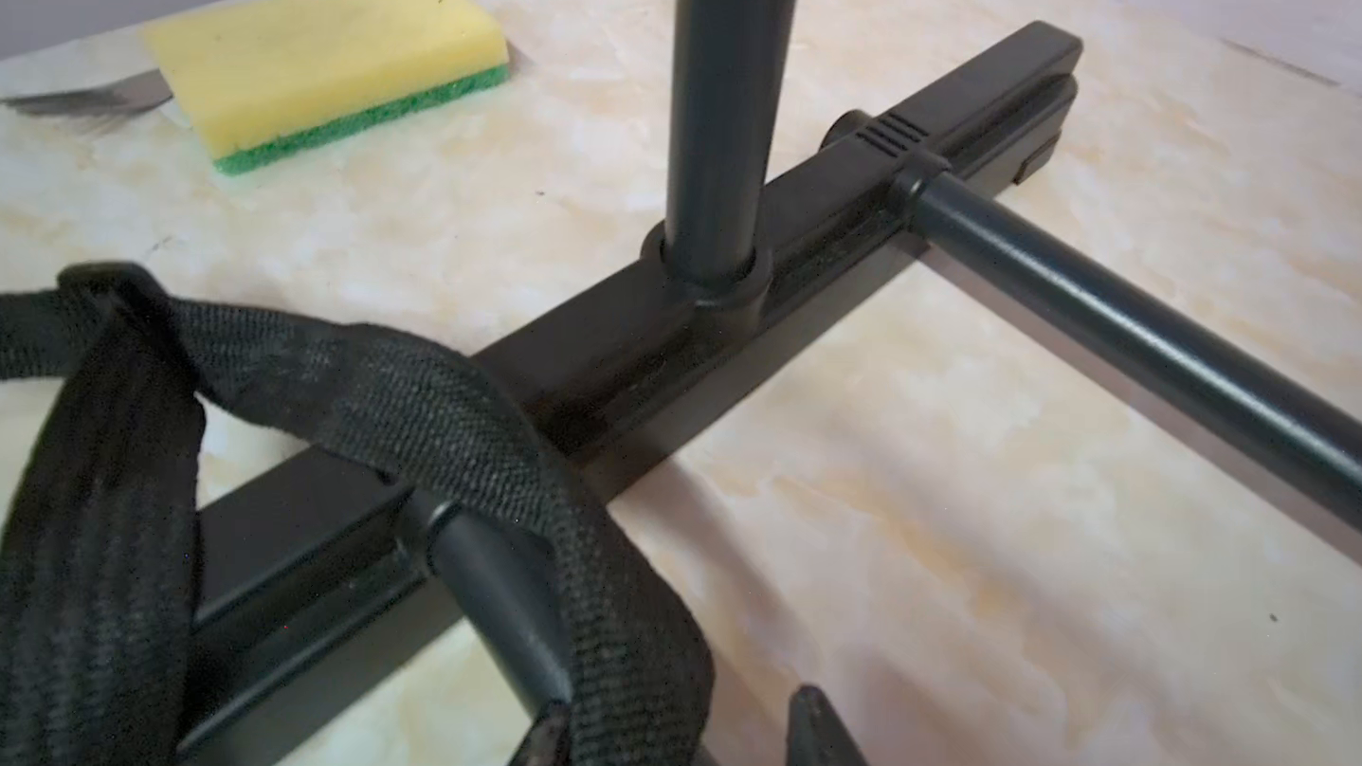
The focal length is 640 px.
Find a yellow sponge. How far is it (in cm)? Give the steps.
Position in the image: (284, 73)
Edges: (179, 103), (476, 4)
Apparent size = sqrt((476 - 179)^2 + (103 - 4)^2) = 313 px
True size ≈ 11.7 cm
Depth = focal length * true size / apparent size = 640 * 11.7 / 313 = 23.9 cm
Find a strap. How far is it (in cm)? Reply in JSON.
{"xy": [360, 389], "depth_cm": 11.9}
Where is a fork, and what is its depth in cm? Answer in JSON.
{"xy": [139, 93], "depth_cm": 24.9}
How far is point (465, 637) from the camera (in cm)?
13.6
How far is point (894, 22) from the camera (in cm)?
33.6
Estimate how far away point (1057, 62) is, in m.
0.246
